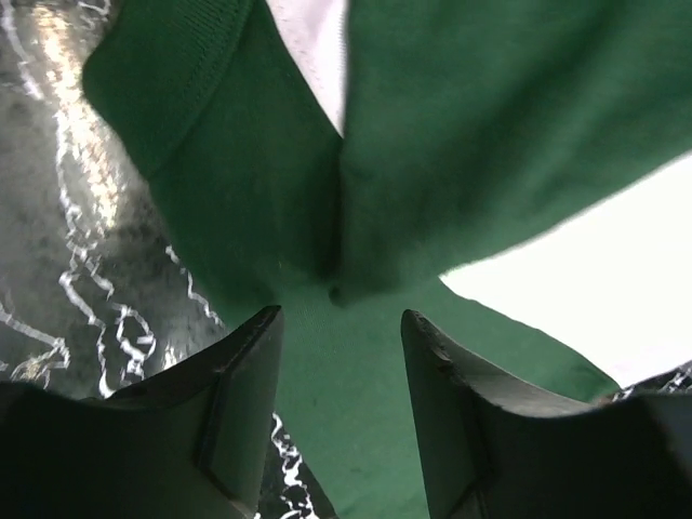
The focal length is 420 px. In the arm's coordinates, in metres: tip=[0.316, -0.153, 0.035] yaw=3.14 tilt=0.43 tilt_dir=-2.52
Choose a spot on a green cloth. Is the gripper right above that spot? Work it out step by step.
Green cloth: at (501, 114)
Where the gripper would land: (325, 286)
Gap right in the image ~ 0.057 m
Gap up in the image ~ 0.064 m
Image right, in the arm's axes = (cos(yaw), sin(yaw)) = (cos(3.14), sin(3.14)) = (-1.000, 0.002)
Image up, in the arm's axes = (-sin(yaw), cos(yaw)) = (-0.002, -1.000)
Move = gap right * image right + gap up * image up = 0.057 * (-1.000, 0.002) + 0.064 * (-0.002, -1.000) = (-0.057, -0.064) m
New position = tip + move = (0.316, -0.153) + (-0.057, -0.064) = (0.259, -0.217) m
Length of the move = sqrt((-0.057)**2 + (-0.064)**2) = 0.086 m
Lined up (within 0.02 m)? 0.086 >= 0.02, so no
